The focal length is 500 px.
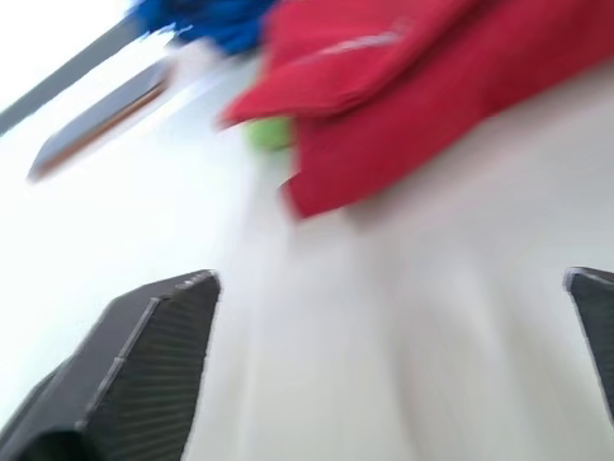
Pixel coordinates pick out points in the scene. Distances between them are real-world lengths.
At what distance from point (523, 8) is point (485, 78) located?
0.076ft

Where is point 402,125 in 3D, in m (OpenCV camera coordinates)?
(0.030, -0.033, 0.155)

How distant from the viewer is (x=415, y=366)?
0.435ft

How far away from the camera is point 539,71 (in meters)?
0.150

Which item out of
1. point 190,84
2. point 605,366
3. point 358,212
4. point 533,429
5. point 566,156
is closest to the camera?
point 605,366

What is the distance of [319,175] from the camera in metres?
0.162

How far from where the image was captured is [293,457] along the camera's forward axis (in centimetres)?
13.6

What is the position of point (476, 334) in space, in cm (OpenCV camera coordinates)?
(4.5, 2.8, 12.8)

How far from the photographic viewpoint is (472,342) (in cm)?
12.7

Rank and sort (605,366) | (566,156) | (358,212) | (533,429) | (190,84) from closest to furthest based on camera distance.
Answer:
(605,366), (533,429), (566,156), (358,212), (190,84)

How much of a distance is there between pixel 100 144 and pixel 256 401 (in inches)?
14.31

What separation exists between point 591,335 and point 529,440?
3.1 centimetres

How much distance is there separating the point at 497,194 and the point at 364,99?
0.052 meters

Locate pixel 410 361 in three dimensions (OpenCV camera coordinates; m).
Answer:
(0.029, 0.036, 0.134)

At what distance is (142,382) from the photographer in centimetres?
6.6

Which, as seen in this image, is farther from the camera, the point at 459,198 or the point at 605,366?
the point at 459,198

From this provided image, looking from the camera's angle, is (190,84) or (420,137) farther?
(190,84)

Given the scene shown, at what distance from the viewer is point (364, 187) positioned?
16.3 centimetres

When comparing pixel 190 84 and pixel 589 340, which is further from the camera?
pixel 190 84

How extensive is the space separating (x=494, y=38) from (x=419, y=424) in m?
0.112

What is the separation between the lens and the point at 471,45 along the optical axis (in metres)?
0.146

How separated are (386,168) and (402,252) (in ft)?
0.092

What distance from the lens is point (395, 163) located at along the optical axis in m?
0.159
